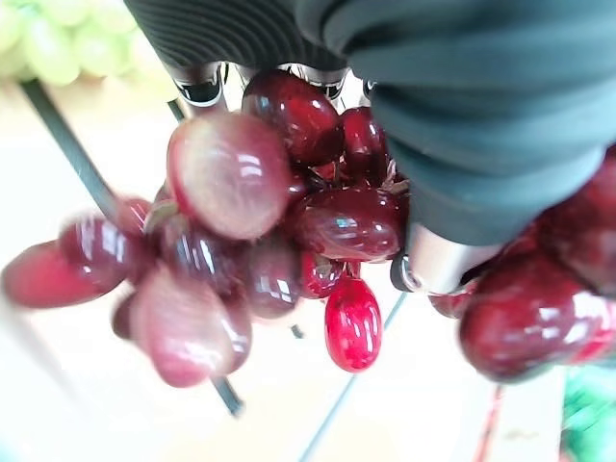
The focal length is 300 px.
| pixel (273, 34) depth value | 6.6 centimetres |
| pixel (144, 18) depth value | 6.7 centimetres |
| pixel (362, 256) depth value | 8.6 centimetres |
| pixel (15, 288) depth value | 9.8 centimetres |
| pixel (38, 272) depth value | 9.3 centimetres |
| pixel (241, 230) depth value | 8.5 centimetres |
